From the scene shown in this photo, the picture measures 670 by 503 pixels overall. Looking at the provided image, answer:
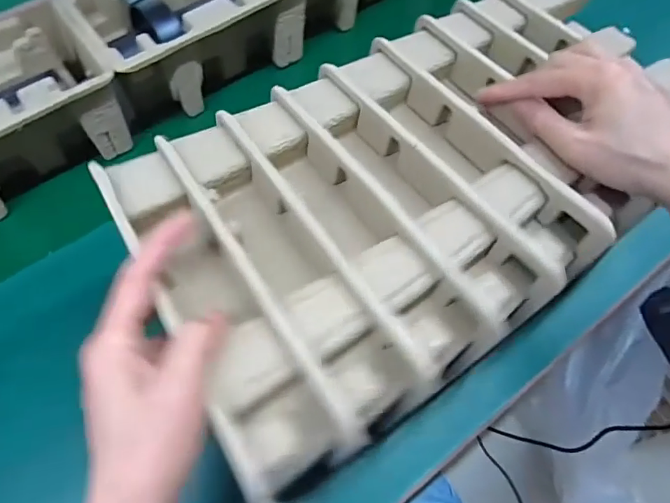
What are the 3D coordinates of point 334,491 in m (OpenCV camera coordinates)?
(-0.002, 0.185, 0.390)

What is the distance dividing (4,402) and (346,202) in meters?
0.37

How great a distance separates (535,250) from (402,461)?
0.20 meters

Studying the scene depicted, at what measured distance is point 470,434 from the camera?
396 mm

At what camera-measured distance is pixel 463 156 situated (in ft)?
1.20

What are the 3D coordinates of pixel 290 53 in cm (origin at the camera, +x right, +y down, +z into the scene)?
(-5.3, -23.1, 55.6)

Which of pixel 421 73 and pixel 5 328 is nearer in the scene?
pixel 421 73

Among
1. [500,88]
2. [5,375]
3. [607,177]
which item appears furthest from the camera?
[5,375]

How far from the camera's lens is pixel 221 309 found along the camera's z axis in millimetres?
301

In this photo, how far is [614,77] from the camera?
30.3cm

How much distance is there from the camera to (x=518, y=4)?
1.376 feet

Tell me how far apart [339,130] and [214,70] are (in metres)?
0.26

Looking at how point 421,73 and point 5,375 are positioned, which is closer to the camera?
point 421,73

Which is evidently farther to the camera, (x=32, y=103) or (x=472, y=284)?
(x=32, y=103)

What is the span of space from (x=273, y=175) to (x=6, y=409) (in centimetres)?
35.0

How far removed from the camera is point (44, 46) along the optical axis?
44.0 cm

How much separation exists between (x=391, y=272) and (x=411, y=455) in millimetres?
181

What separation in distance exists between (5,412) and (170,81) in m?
0.35

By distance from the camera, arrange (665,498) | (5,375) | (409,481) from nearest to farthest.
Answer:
(409,481)
(5,375)
(665,498)

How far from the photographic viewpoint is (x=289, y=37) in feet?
1.75

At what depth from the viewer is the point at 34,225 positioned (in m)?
0.50

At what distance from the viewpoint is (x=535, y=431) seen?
3.350 feet

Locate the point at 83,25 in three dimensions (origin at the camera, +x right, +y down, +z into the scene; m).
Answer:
(-0.239, -0.214, 0.440)
